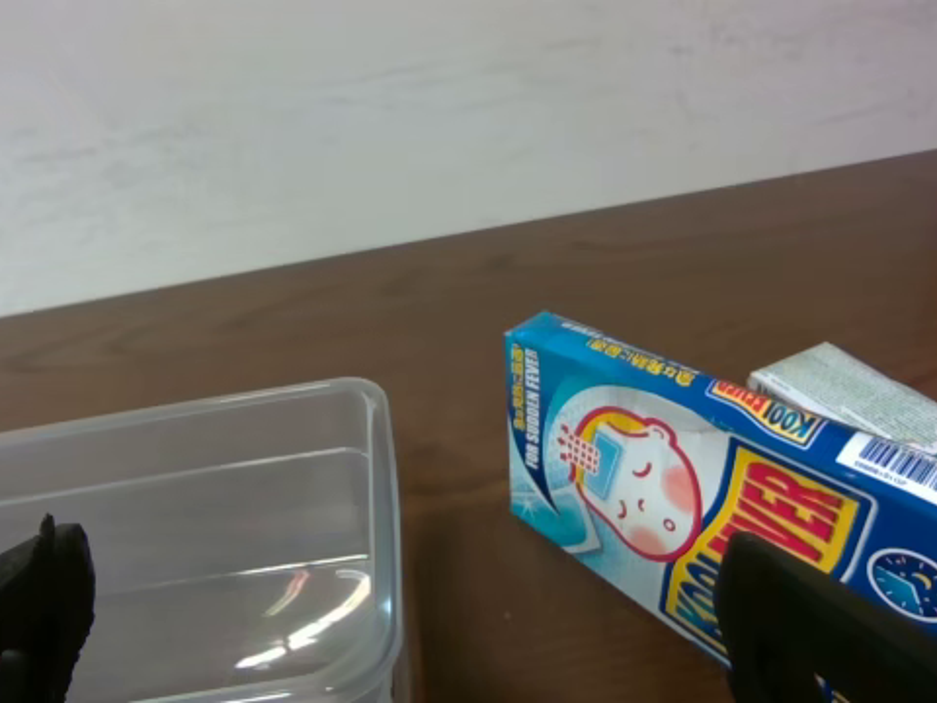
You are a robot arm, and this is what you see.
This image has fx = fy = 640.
Operator: Estimate the camera's range to the barcode at x=912, y=465. [mm]
Robot: The depth is 167 mm.
Operator: How far do I need to slide sideways to line up with the barcode at x=912, y=465? [mm]
Robot: 136 mm right, more or less.
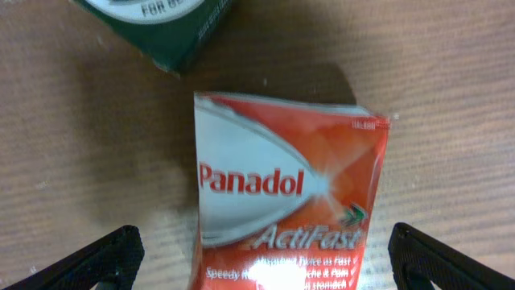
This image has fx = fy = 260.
Operator: Estimate the camera's range to the red Panadol ActiFast packet at x=290, y=154. [mm]
Robot: The depth is 89 mm.
Operator: How far do I need to slide sideways to line up with the red Panadol ActiFast packet at x=290, y=154? [mm]
Robot: 11 mm right, more or less.
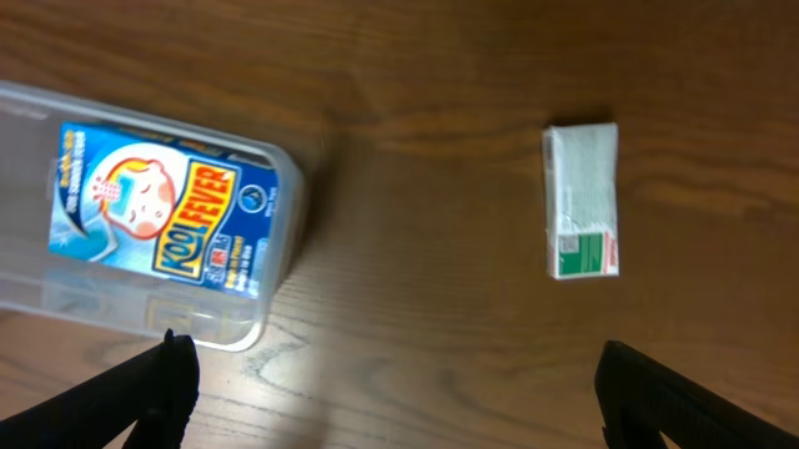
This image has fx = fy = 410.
Operator: Estimate the camera's range to the barcode at x=569, y=241. [mm]
Robot: The depth is 319 mm.
Operator: How far do I need to slide sideways to line up with the barcode at x=569, y=241? [mm]
Robot: 136 mm right, more or less.
